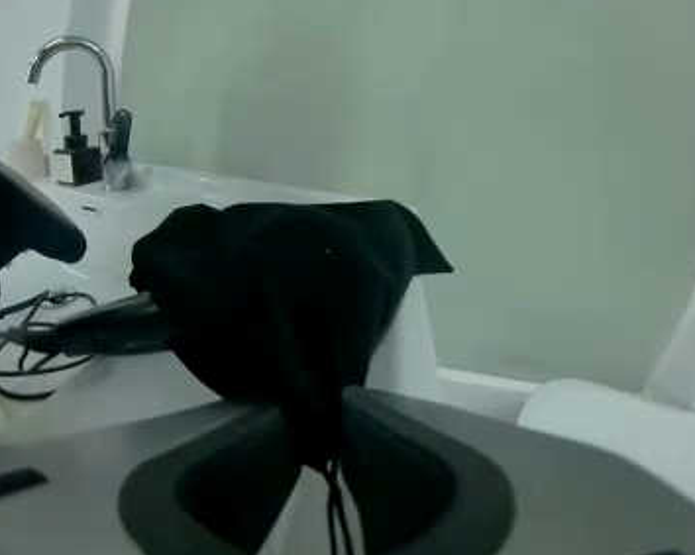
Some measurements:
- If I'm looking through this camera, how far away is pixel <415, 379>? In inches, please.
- 7in.
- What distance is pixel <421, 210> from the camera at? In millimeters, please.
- 562mm.
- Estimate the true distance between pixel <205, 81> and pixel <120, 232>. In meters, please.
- 0.37m.
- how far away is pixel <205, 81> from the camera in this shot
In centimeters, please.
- 50cm.
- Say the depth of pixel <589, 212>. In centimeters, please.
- 51cm.
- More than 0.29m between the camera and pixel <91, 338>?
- No.
